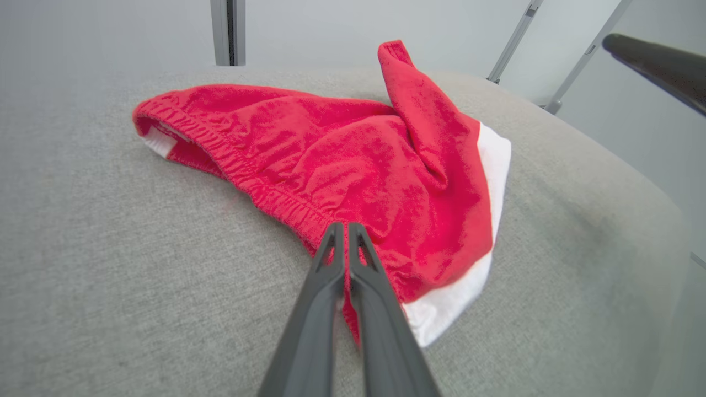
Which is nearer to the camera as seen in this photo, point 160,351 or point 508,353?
point 160,351

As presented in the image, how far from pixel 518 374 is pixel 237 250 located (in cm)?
17.0

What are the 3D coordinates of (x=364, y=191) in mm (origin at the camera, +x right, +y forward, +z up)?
(6, 159, 11)

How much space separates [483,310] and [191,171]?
0.672ft

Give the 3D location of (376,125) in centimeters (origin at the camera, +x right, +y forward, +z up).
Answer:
(1.5, 18.4, 5.8)

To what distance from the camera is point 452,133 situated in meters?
0.216

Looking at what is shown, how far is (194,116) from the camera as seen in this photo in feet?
0.532

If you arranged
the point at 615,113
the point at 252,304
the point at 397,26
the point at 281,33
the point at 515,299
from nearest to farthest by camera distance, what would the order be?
the point at 252,304 < the point at 515,299 < the point at 281,33 < the point at 397,26 < the point at 615,113

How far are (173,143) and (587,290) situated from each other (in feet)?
1.053

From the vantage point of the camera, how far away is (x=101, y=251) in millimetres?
124

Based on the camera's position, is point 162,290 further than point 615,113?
No

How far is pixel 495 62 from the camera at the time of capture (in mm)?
1055

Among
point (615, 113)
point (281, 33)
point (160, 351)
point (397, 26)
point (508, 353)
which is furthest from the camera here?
point (615, 113)

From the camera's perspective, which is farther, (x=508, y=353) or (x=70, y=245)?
(x=508, y=353)

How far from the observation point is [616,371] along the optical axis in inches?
6.36

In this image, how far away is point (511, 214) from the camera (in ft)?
0.790

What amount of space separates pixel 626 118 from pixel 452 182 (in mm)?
1168

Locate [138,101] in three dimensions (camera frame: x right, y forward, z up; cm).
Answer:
(-17.5, 21.3, 8.9)

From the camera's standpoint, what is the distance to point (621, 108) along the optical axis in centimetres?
90.3

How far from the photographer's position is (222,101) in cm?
17.9

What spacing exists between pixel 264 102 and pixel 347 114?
65 mm

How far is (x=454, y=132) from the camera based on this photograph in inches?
8.46

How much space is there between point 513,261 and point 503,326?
6.0 centimetres
